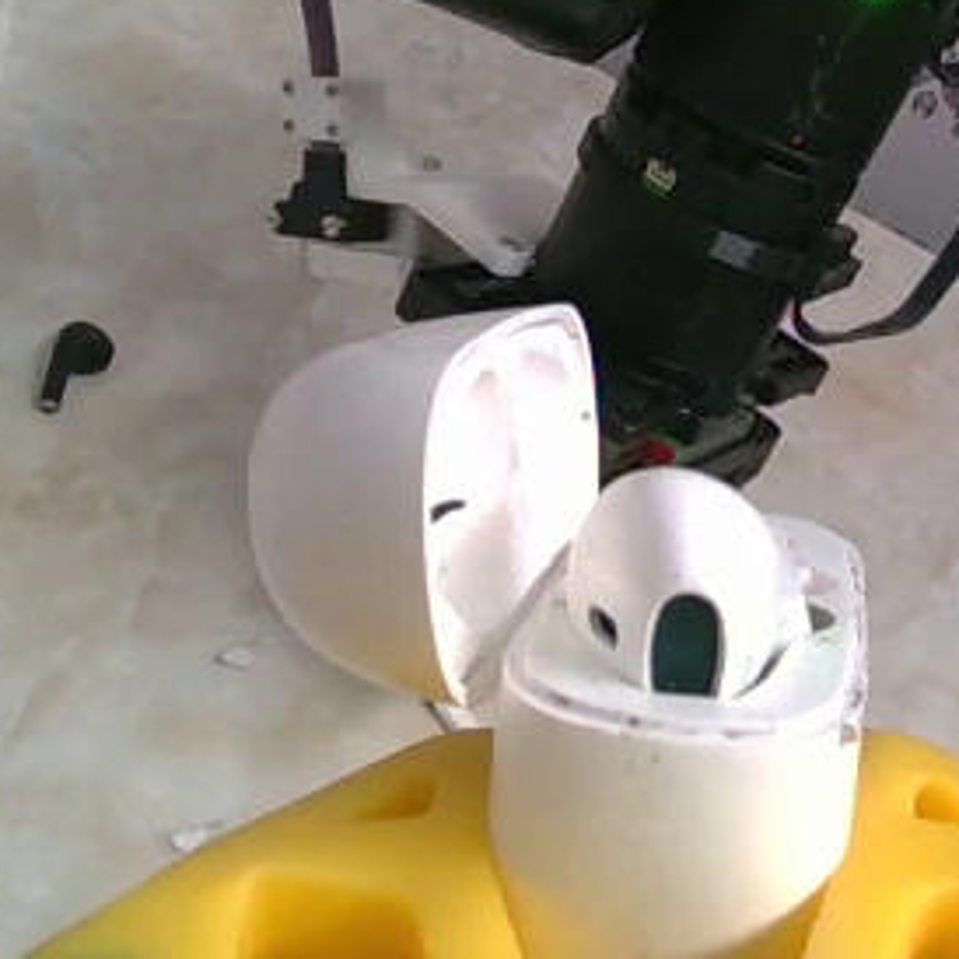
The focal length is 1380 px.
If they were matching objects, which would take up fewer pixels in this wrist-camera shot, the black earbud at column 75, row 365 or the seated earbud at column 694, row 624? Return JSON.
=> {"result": "the black earbud"}
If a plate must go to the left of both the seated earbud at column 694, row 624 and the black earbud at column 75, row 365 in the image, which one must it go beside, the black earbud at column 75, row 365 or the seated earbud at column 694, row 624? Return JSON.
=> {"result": "the black earbud"}
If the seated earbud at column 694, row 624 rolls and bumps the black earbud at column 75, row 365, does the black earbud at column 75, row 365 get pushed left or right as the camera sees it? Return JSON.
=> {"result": "left"}
